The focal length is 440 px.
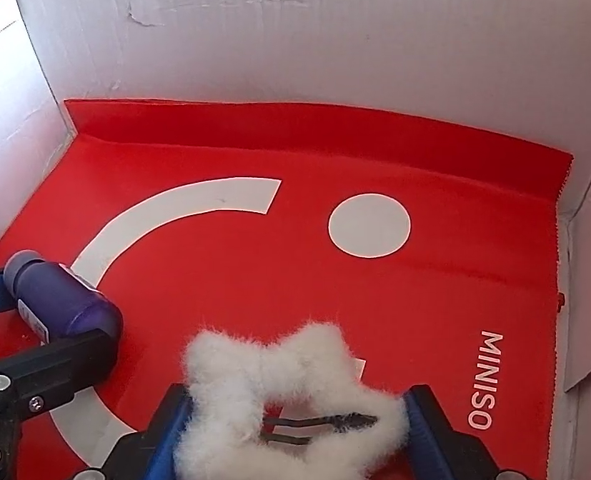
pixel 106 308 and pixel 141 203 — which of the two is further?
pixel 141 203

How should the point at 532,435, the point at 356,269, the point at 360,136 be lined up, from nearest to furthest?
the point at 532,435
the point at 356,269
the point at 360,136

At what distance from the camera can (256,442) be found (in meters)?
0.104

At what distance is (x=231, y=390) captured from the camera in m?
0.109

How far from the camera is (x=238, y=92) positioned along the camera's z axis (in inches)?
7.48

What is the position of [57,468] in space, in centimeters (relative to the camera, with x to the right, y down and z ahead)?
(-8.0, 7.5, 11.7)

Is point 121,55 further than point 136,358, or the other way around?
point 121,55

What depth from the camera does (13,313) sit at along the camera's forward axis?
163mm

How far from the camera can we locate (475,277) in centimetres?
15.1

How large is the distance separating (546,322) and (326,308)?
79mm

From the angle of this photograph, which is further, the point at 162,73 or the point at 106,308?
the point at 162,73

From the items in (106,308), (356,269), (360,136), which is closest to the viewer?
(106,308)

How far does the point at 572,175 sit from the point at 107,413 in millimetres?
197

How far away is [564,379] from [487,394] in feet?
0.094

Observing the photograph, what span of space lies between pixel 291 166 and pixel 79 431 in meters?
0.140

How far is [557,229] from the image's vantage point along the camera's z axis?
0.517 ft

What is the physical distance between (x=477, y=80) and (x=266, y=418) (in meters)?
0.136

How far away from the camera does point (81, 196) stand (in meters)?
0.205

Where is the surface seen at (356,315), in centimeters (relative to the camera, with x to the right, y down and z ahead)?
(2.1, 2.6, 14.8)

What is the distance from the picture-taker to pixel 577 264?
14.3cm

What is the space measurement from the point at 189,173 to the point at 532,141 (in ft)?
0.501

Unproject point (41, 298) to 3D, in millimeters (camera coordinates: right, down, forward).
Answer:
(-88, 18, 133)

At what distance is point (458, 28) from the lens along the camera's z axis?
0.444 ft
